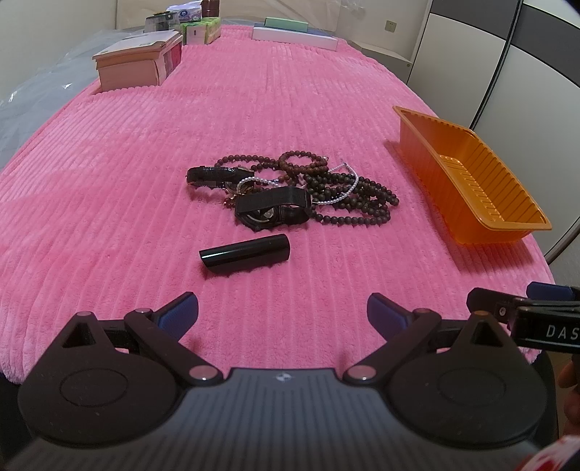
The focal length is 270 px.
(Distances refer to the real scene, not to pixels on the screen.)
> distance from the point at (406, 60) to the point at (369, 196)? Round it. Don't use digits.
one hundred seventy-seven centimetres
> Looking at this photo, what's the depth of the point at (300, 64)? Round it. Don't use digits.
sixty-seven centimetres
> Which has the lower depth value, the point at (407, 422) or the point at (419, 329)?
the point at (407, 422)
